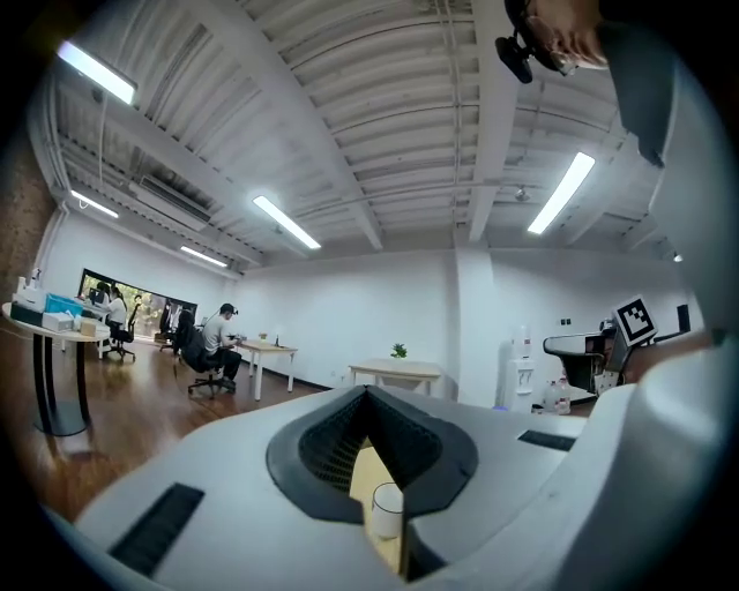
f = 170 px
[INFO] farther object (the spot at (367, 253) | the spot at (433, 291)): the spot at (367, 253)
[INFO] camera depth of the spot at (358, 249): 317 cm
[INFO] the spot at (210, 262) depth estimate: 348 cm
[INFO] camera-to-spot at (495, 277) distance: 234 cm
